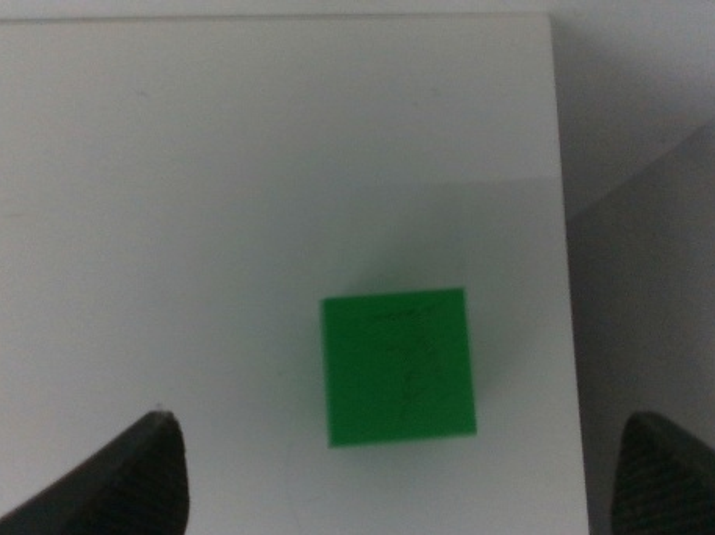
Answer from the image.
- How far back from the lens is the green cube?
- 235 mm
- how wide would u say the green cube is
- 48 mm
